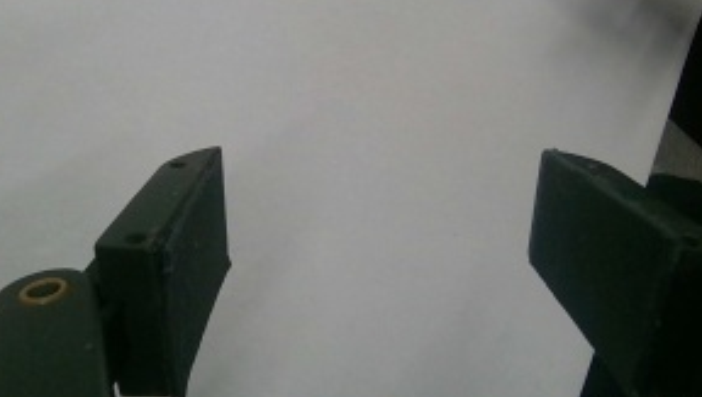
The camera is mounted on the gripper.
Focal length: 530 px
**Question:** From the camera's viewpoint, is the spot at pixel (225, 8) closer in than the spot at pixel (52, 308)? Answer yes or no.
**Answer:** No

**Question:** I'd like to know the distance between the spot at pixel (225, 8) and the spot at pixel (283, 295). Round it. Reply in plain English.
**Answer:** The distance from the spot at pixel (225, 8) to the spot at pixel (283, 295) is 12 cm.

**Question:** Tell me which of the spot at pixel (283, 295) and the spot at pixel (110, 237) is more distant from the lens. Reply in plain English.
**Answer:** Of the spot at pixel (283, 295) and the spot at pixel (110, 237), the camera is farther from the spot at pixel (283, 295).

